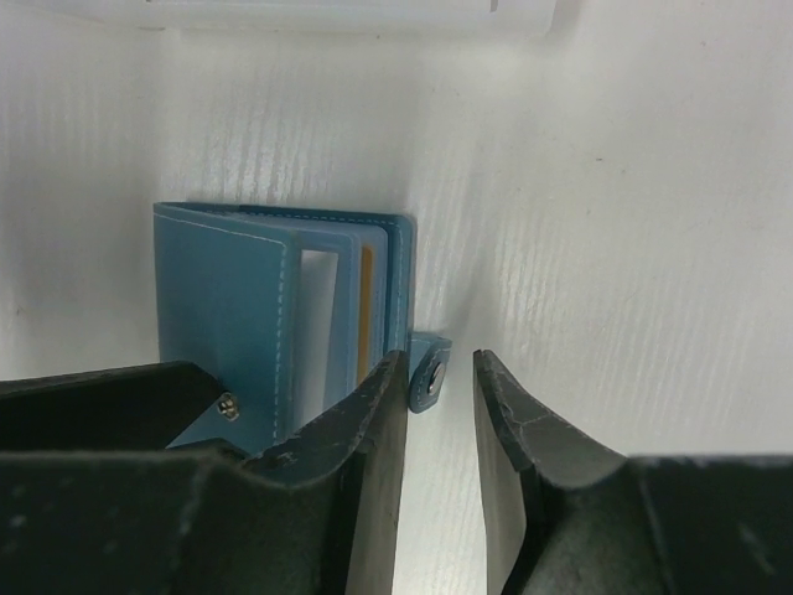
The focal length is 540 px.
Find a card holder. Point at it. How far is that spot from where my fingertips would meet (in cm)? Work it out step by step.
Where the fingertips would meet: pixel (438, 360), depth ≈ 15.0 cm
Card holder: pixel (284, 282), depth ≈ 13.7 cm
Forward = object depth - fingertip depth = 13.7 - 15.0 = -1.3 cm
Right of the fingertips ≈ -3.9 cm
Down from the fingertips ≈ -2.1 cm
Distance = √(forward² + right² + down²) = √((-1.3)² + (-3.9)² + (-2.1)²) = 4.6 cm
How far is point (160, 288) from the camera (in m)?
0.16
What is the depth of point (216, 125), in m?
0.17
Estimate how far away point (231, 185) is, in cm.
17.8
